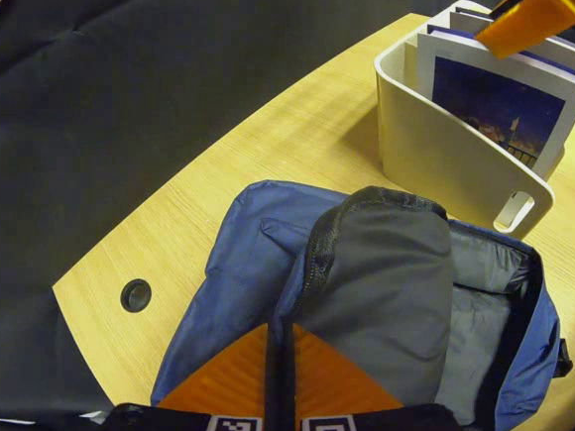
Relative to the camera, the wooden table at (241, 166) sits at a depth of 48.9 cm.
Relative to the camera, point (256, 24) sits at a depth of 38.3 cm.
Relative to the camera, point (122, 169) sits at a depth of 40.1 cm.
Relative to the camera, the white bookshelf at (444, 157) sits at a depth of 31.6 cm.
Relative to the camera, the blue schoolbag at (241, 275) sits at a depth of 29.1 cm.
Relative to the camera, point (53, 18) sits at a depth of 18.1 cm.
